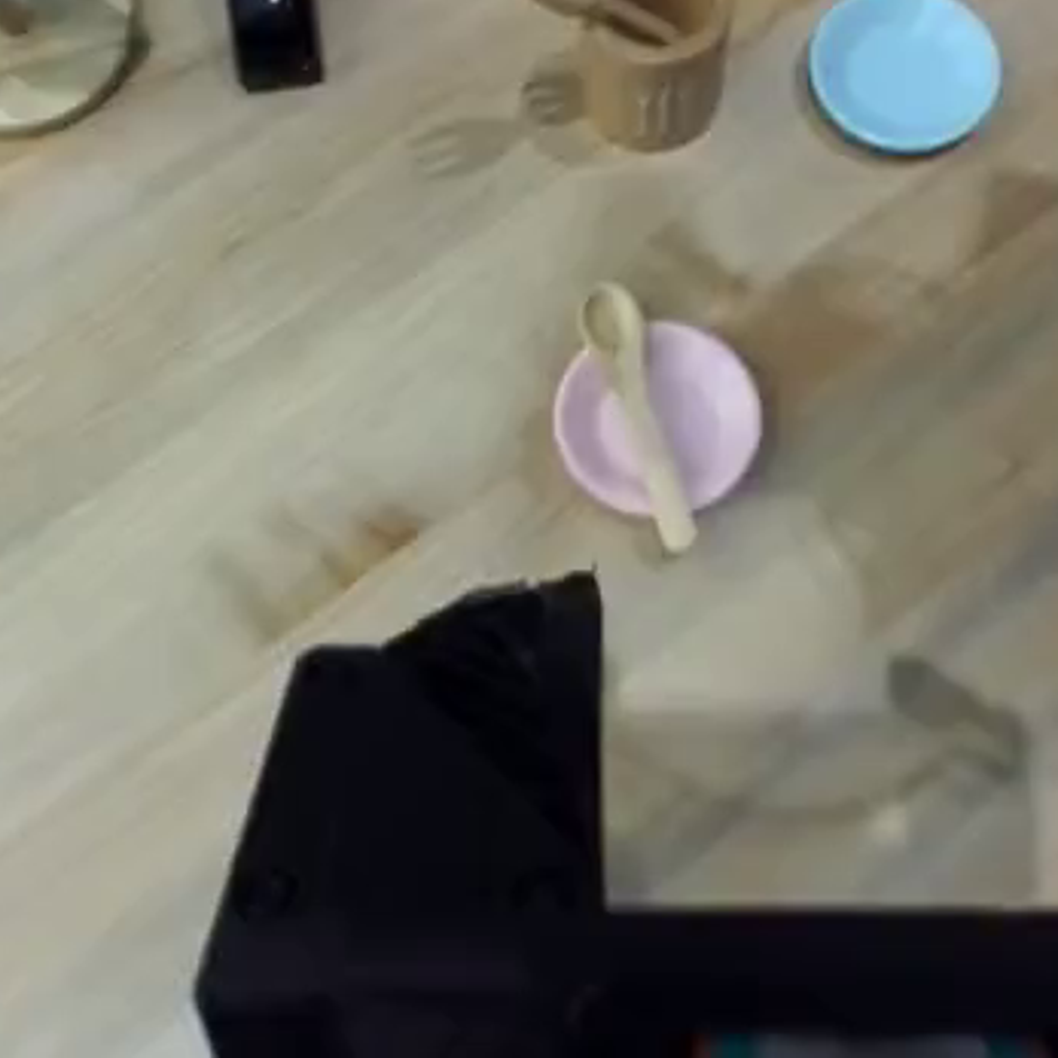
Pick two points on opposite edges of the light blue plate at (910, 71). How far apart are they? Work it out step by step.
True size ≈ 8.2 cm
Edges: (806, 71), (1001, 71)
Apparent size = 1001 − 806 = 195 px
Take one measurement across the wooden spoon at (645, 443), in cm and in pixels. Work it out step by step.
True size ≈ 11.1 cm
Edges: (600, 284), (677, 554)
Apparent size = √((677 − 600)² + (554 − 284)²) = 281 px
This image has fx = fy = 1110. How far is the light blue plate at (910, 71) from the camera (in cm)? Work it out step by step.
Distance = focal length × true size / apparent size = 1110 × 8.2 / 195 = 46.7 cm
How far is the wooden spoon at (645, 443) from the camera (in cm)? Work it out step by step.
Distance = focal length × true size / apparent size = 1110 × 11.1 / 281 = 43.8 cm
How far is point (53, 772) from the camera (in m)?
0.401
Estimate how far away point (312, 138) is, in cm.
46.5
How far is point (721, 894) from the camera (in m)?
0.394
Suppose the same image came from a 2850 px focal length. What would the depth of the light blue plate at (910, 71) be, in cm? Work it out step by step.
Distance = focal length × true size / apparent size = 2850 × 8.2 / 195 = 119.8 cm
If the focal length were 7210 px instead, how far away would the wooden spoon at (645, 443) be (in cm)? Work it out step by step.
Distance = focal length × true size / apparent size = 7210 × 11.1 / 281 = 284.8 cm
